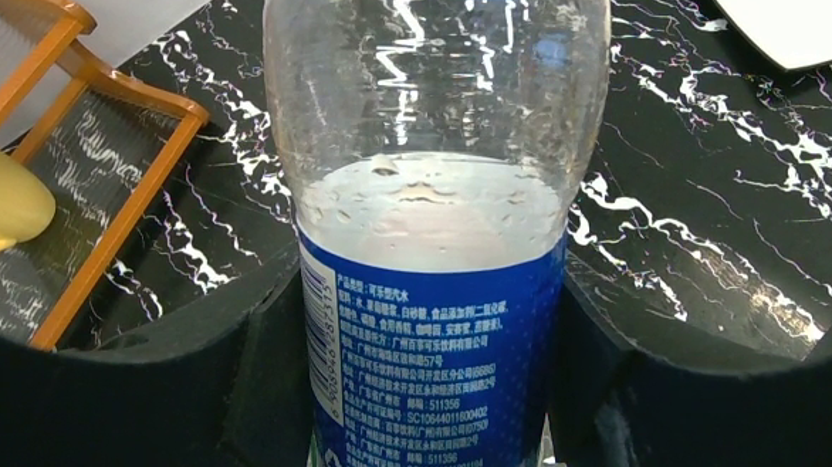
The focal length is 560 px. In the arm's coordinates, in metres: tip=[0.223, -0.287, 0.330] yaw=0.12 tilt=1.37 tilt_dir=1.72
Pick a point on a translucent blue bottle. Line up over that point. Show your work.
Translucent blue bottle: pixel (436, 10)
Going straight down, the gripper lands at: (436, 240)
Gap right in the image ~ 0.012 m
Gap up in the image ~ 0.007 m
Image right, in the arm's axes = (cos(yaw), sin(yaw)) = (cos(0.12), sin(0.12)) = (0.993, 0.120)
Image up, in the arm's axes = (-sin(yaw), cos(yaw)) = (-0.120, 0.993)
Move = gap right * image right + gap up * image up = 0.012 * (0.993, 0.120) + 0.007 * (-0.120, 0.993) = (0.011, 0.008) m
Target = tip + move = (0.223, -0.287) + (0.011, 0.008) = (0.234, -0.279) m
Distance to move = sqrt(0.011**2 + 0.008**2) = 0.014 m
Already lined up (within 0.02 m)? 0.014 < 0.02, so yes
